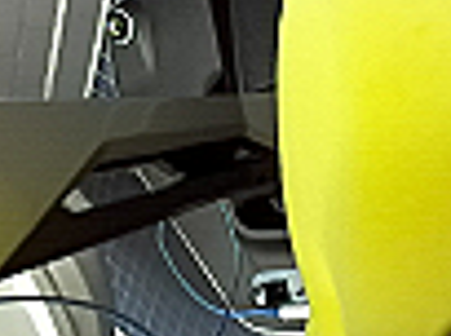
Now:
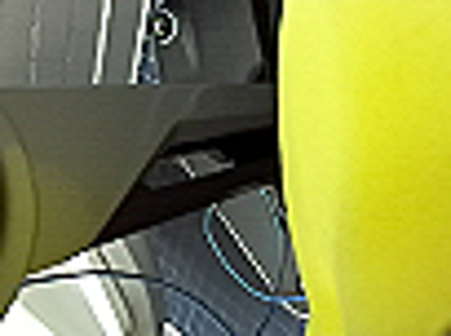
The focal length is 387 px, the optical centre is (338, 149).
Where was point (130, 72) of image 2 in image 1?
[87, 68]
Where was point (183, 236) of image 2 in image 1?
[139, 243]
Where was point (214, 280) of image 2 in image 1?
[171, 289]
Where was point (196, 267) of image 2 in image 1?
[153, 276]
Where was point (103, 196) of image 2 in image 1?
[14, 224]
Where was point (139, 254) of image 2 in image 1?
[86, 265]
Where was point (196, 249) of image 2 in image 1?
[153, 257]
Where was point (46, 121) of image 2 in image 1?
out of view
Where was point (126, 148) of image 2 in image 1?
[44, 169]
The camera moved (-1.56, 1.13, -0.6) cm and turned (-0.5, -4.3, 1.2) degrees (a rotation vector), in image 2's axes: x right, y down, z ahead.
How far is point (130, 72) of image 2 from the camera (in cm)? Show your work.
Match in image 1: (87, 68)
Lens distortion: small
With the camera's turn undone = (87, 68) rotated by (0.5, 4.3, -1.2) degrees = (124, 73)
Disparity in x = 124 - 130 = -6 px, too small to triangulate
Depth by eye ≈ 112.6 cm
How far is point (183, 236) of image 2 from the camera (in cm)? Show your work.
Match in image 1: (139, 243)
Lens distortion: small
With the camera's turn undone = (139, 243) rotated by (0.5, 4.3, -1.2) degrees = (177, 240)
Disparity in x = 177 - 183 = -6 px, too small to triangulate
Depth by eye ≈ 109.4 cm
